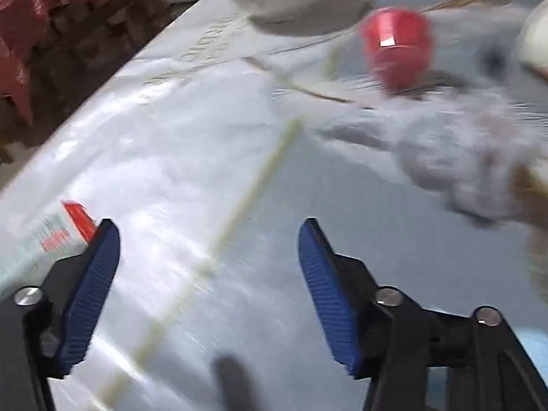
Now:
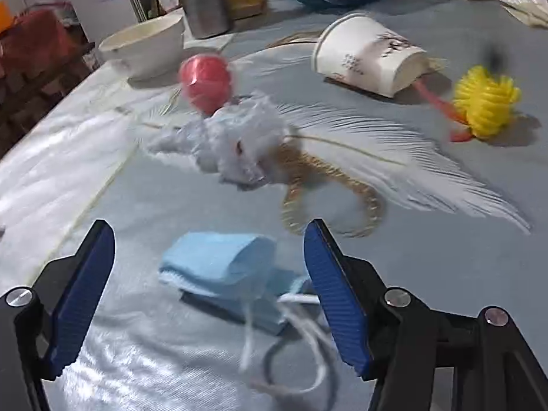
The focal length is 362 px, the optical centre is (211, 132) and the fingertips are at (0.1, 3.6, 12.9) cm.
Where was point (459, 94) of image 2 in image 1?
out of view
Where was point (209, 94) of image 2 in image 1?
[406, 64]
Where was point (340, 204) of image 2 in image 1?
out of view
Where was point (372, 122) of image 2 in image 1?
out of view
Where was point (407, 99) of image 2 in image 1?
out of view
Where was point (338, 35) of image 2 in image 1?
out of view
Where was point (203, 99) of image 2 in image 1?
[397, 69]
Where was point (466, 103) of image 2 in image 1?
out of view
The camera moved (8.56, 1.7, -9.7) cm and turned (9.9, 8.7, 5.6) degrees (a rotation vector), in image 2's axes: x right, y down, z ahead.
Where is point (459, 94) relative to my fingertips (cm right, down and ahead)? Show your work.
In image 1: out of view, so can't triangulate
Depth by eye ≈ 20.8 cm
Right of the camera ≈ 17.3 cm
Down from the camera ≈ -2.7 cm
From the fingertips = (right, down, depth) - fingertips = (17.3, -2.7, 20.8) - (0.1, 3.6, 12.9) = (17.2, -6.3, 7.9) cm
Would the fingertips close on that exact spot? no
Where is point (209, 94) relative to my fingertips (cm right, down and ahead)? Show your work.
In image 1: (406, 64)
Lens distortion: too large to triangulate
Depth by eye ≈ 30.9 cm
Right of the camera = (x - centre x) * depth / focal length = (209 - 211) * 30.9 / 362 = -0.2 cm
Down from the camera = (y - centre y) * depth / focal length = (94 - 132) * 30.9 / 362 = -3.2 cm
From the fingertips = (right, down, depth) - fingertips = (-0.2, -3.2, 30.9) - (0.1, 3.6, 12.9) = (-0.3, -6.8, 18.0) cm
Would the fingertips close on that exact spot? no
